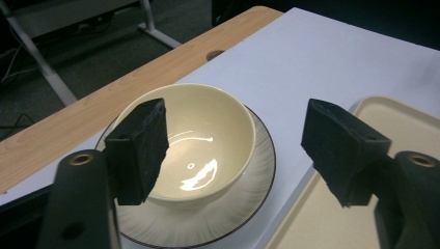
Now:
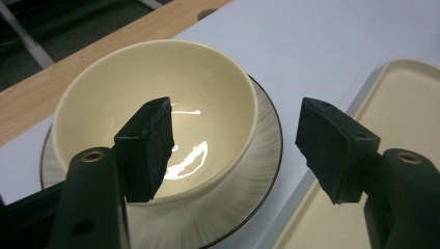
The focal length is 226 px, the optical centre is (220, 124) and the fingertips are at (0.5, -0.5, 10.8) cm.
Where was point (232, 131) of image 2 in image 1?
[237, 153]
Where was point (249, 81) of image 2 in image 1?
[249, 114]
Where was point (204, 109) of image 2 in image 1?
[215, 136]
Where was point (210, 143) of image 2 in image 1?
[219, 162]
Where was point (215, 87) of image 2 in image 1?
[223, 119]
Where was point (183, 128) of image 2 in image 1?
[197, 150]
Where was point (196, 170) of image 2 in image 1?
[208, 183]
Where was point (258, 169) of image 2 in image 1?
[256, 183]
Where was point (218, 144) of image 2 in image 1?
[225, 163]
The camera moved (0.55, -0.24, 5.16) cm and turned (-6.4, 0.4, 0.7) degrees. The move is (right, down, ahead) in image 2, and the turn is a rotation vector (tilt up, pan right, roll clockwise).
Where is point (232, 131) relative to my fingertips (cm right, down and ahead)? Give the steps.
In image 1: (237, 153)
Lens distortion: small
Without the rotation = (237, 153) rotated by (6.4, -0.4, -0.7) degrees = (235, 127)
Parallax in y = 127 − 131 = -4 px, too small to triangulate
Depth by eye ≈ 17.2 cm
Right of the camera = (x − centre x) × depth ÷ focal length = (232 − 220) × 17.2 ÷ 226 = 0.9 cm
Down from the camera = (y − centre y) × depth ÷ focal length = (131 − 124) × 17.2 ÷ 226 = 0.5 cm
From the fingertips = (right, down, depth) − fingertips = (0.9, 0.5, 17.2) − (0.5, -0.5, 10.8) = (0.4, 1.0, 6.4) cm
Between the fingers? no
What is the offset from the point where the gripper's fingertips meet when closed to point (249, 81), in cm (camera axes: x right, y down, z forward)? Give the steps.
In image 1: (249, 114)
Lens distortion: small
Without the rotation = (249, 114) rotated by (6.4, -0.4, -0.7) degrees = (247, 88)
Parallax in y = 88 − 81 = 7 px, too small to triangulate
Depth by eye ≈ 14.5 cm
Right of the camera = (x − centre x) × depth ÷ focal length = (249 − 220) × 14.5 ÷ 226 = 1.9 cm
Down from the camera = (y − centre y) × depth ÷ focal length = (81 − 124) × 14.5 ÷ 226 = -2.8 cm
From the fingertips = (right, down, depth) − fingertips = (1.9, -2.8, 14.5) − (0.5, -0.5, 10.8) = (1.4, -2.3, 3.7) cm
Between the fingers? no
